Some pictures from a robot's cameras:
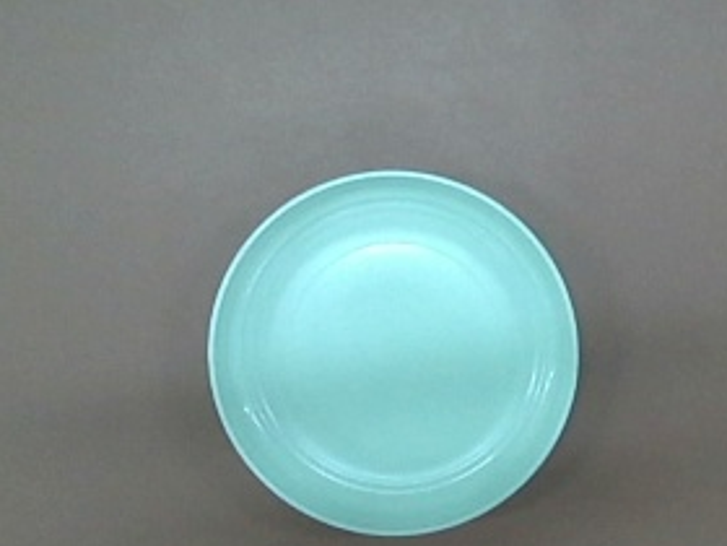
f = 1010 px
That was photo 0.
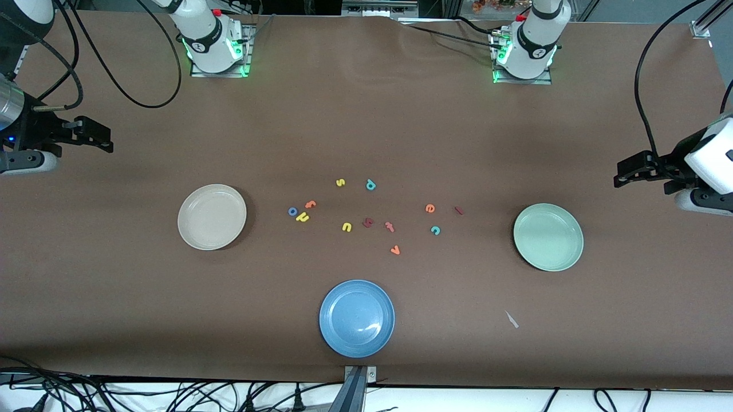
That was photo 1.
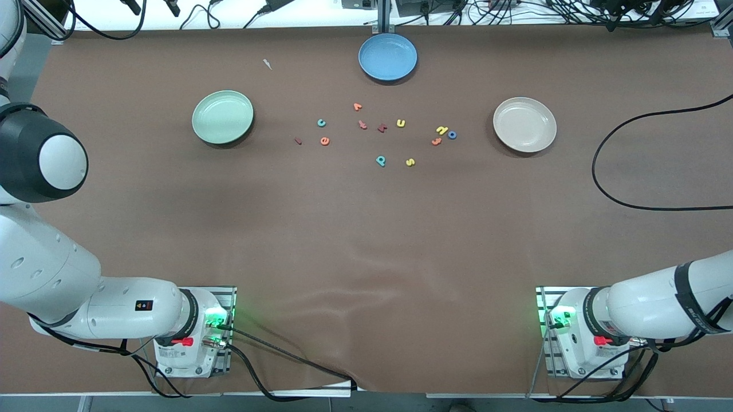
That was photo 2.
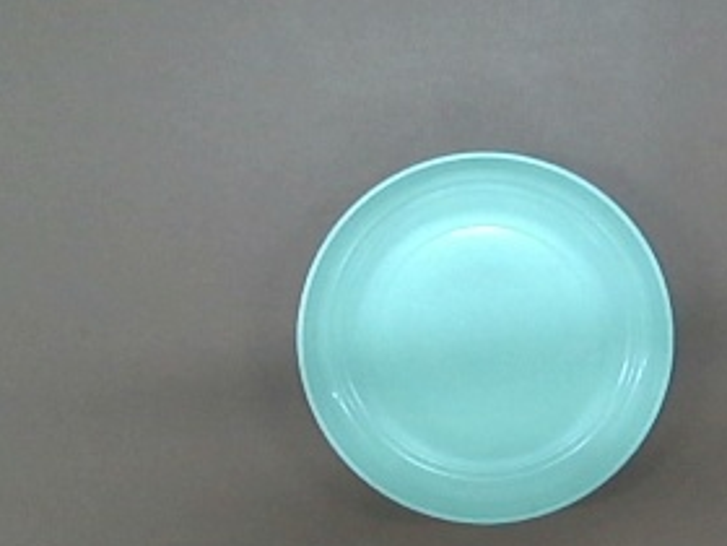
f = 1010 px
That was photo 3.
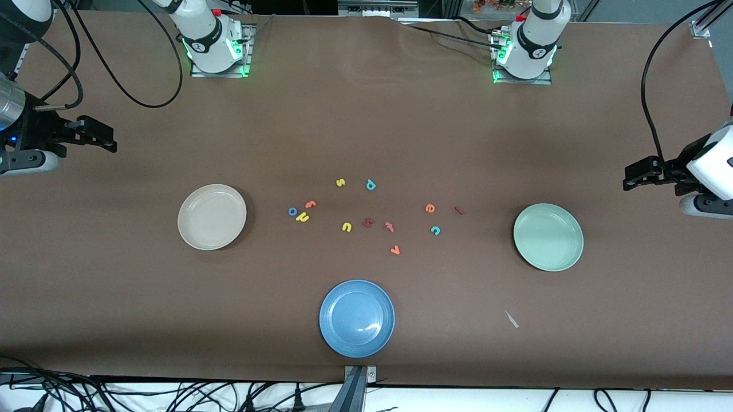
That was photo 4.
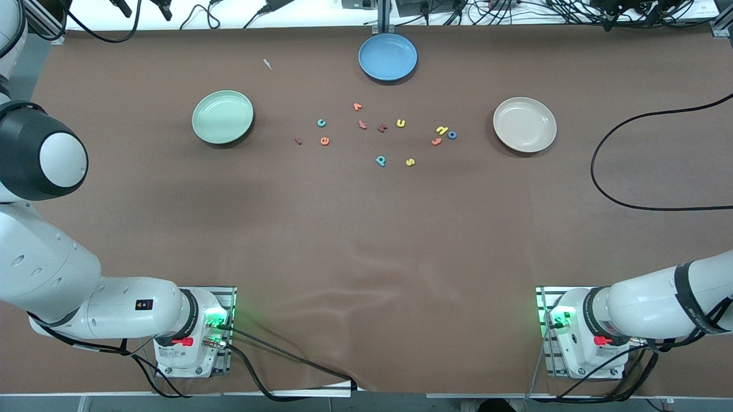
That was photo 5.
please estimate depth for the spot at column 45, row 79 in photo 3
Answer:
22.2 in
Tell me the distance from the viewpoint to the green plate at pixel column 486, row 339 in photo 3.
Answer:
21.4 in
